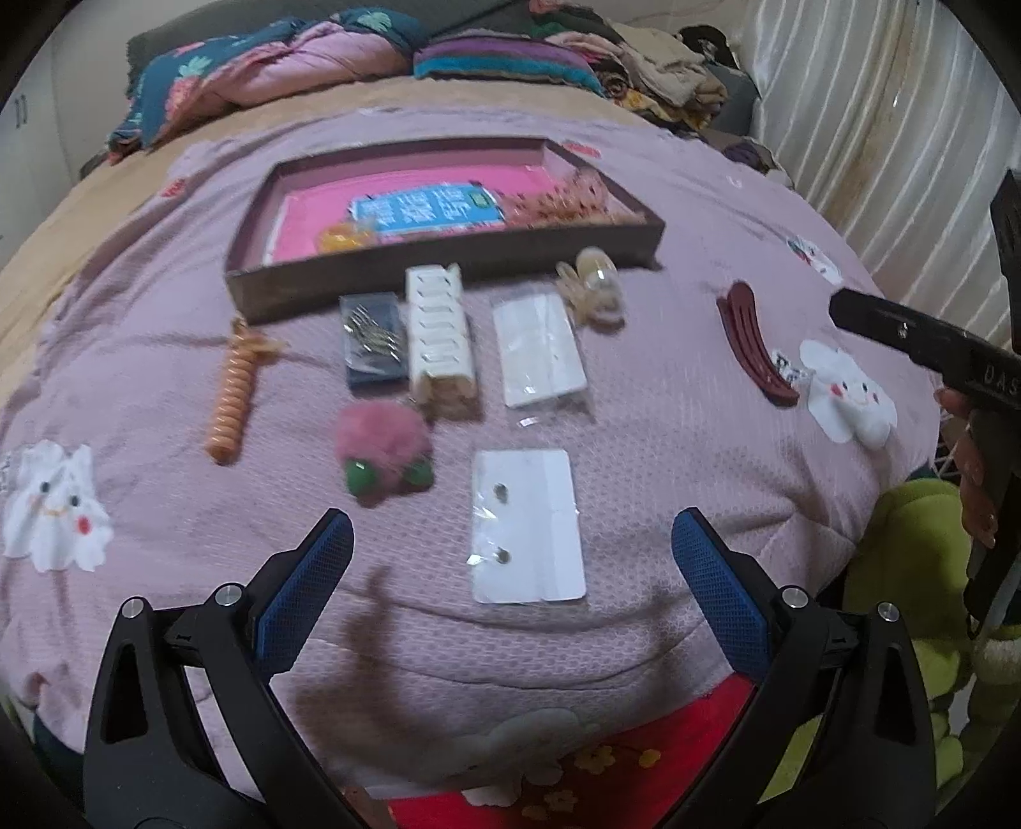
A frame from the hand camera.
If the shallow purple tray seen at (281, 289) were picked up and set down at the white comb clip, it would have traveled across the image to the right.
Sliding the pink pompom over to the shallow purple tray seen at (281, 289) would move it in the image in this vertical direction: up.
